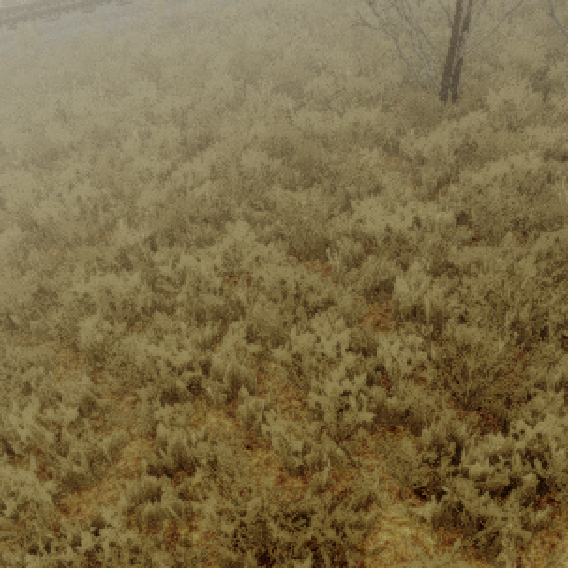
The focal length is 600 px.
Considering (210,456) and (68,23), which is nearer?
(210,456)

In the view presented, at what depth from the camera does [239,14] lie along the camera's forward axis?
49.0 feet

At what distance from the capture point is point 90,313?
5760mm

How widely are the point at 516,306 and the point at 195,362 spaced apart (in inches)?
101

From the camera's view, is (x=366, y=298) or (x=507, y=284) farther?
(x=366, y=298)

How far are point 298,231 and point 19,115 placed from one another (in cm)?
722

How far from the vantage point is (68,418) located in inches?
174

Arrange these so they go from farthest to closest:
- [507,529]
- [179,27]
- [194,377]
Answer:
[179,27] > [194,377] > [507,529]

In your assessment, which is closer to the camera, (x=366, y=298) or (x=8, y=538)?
(x=8, y=538)

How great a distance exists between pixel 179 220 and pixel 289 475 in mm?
3884

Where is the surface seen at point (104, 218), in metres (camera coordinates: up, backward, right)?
(0.83, -7.80, -2.37)

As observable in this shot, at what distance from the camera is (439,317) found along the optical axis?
5549 millimetres

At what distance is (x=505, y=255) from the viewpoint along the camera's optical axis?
6.21 meters

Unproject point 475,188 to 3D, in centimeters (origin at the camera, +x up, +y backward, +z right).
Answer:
(92, -713, 193)

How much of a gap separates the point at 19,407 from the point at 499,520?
12.2ft

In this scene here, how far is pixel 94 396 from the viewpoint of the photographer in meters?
4.80

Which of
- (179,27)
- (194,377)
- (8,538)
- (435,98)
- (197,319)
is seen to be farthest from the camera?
(179,27)

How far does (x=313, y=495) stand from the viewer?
380cm

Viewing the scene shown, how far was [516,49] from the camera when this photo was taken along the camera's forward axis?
977cm

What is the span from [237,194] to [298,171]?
2.68ft

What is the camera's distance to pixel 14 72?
1347cm

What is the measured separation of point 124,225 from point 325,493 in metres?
4.12

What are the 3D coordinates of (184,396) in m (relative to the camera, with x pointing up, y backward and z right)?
(-0.96, -4.95, -0.85)
